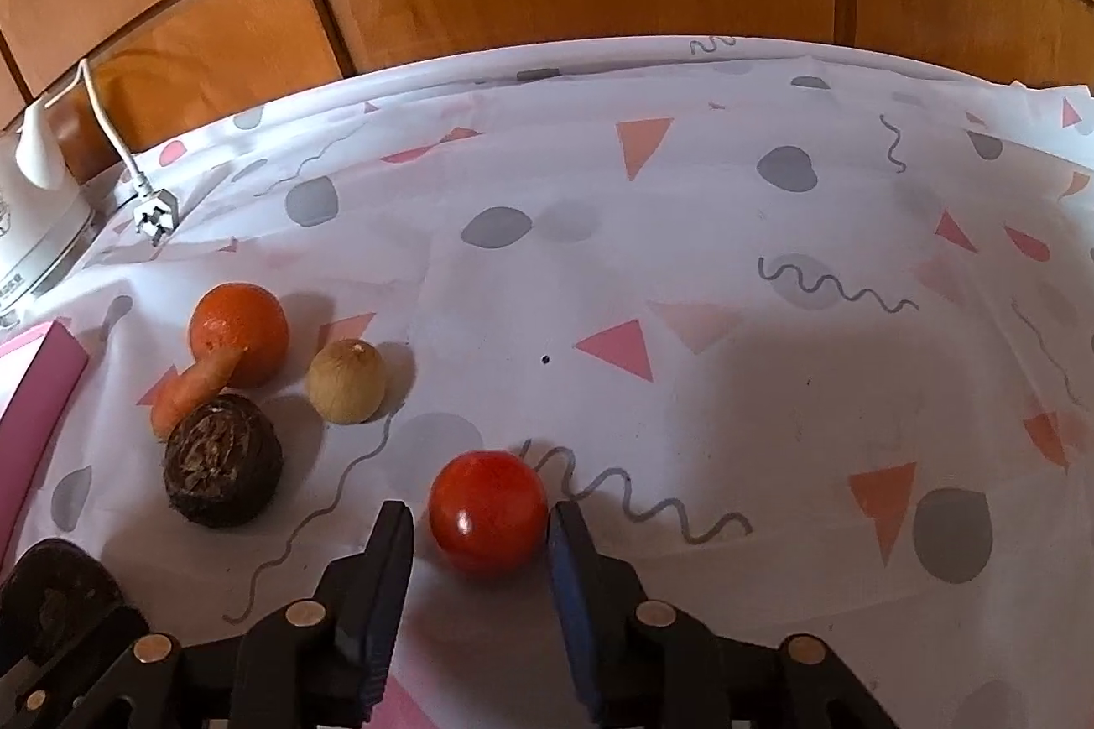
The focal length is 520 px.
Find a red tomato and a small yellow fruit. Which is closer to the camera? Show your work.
Red tomato: pixel (487, 502), depth ≈ 11.1 cm
Small yellow fruit: pixel (347, 377), depth ≈ 15.4 cm
Compare the depths: 11.1 < 15.4
Answer: red tomato
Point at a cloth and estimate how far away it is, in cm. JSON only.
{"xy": [832, 350], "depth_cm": 14.0}
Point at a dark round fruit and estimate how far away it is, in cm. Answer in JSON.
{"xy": [221, 456], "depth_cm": 13.9}
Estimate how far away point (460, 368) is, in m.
0.169
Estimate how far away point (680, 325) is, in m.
0.161
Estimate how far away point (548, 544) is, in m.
0.111
